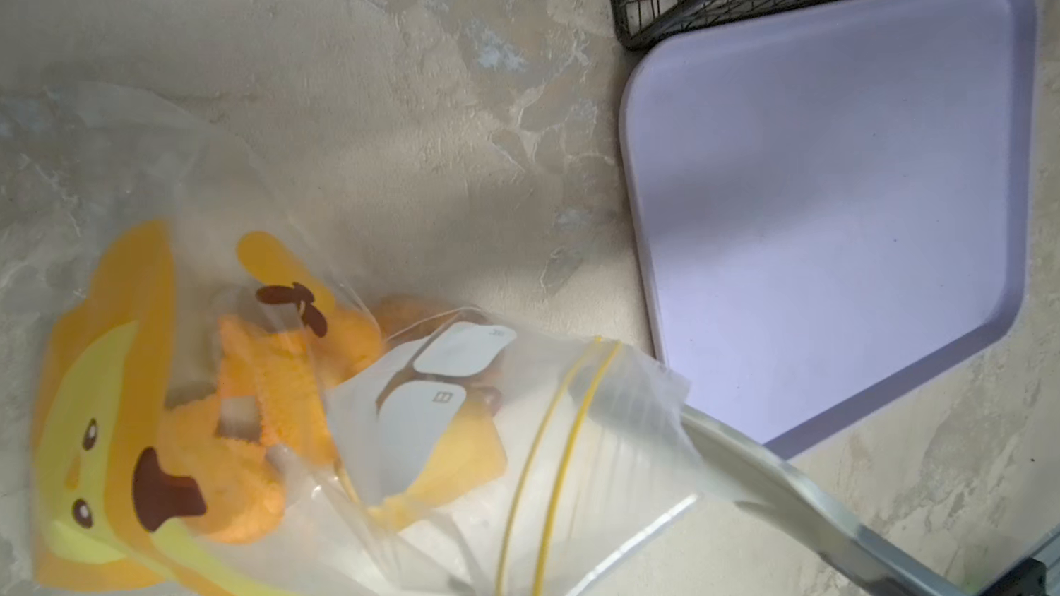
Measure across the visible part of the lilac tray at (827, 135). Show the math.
Actual size ≈ 22.7 cm
Edges: (810, 8), (892, 399)
Apparent size = √((892 - 810)² + (399 - 8)²) = 400 px
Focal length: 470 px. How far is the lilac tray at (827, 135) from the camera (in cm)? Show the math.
Depth = focal length × actual size / apparent size = 470 × 22.7 / 400 = 26.7 cm
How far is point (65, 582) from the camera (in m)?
0.172
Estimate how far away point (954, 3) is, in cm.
27.7
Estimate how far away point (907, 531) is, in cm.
35.4
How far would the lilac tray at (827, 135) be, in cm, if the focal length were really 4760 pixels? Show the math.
Depth = focal length × actual size / apparent size = 4760 × 22.7 / 400 = 270.1 cm
